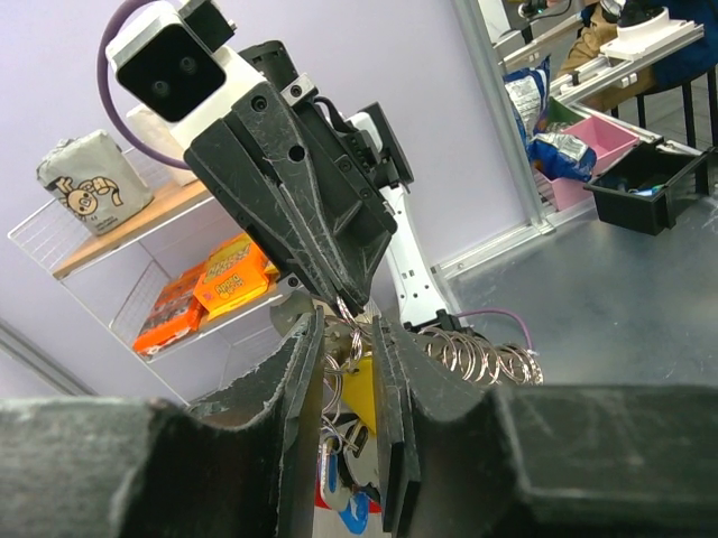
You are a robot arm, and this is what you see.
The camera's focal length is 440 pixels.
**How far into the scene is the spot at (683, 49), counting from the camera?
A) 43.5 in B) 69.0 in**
A) 43.5 in

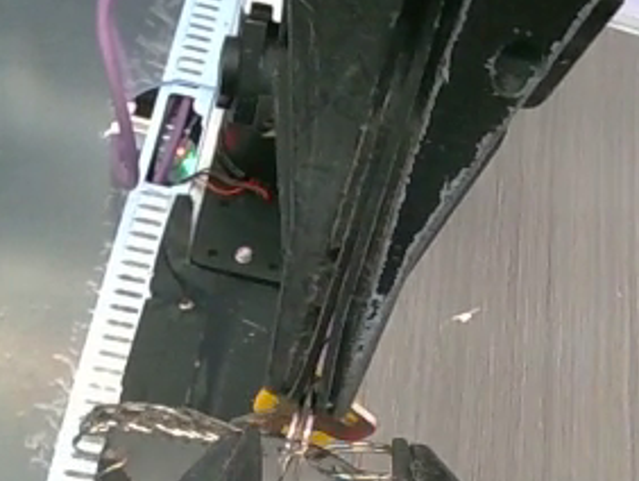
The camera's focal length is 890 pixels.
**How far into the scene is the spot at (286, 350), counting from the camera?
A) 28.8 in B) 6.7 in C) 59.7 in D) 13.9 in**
B) 6.7 in

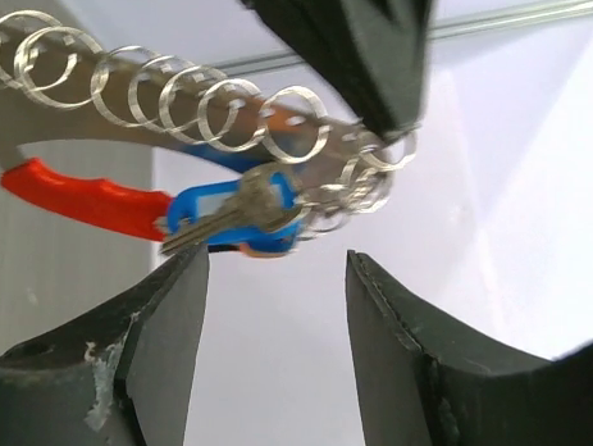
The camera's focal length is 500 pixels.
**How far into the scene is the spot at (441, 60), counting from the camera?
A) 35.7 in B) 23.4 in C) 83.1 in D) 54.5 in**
A) 35.7 in

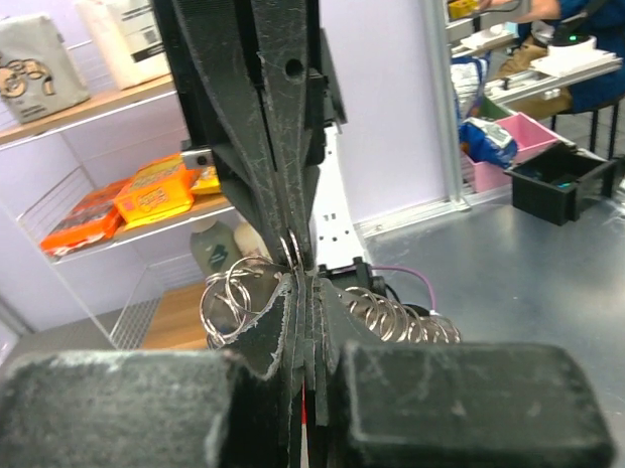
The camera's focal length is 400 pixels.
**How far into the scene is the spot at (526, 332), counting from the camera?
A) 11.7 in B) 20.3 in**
B) 20.3 in

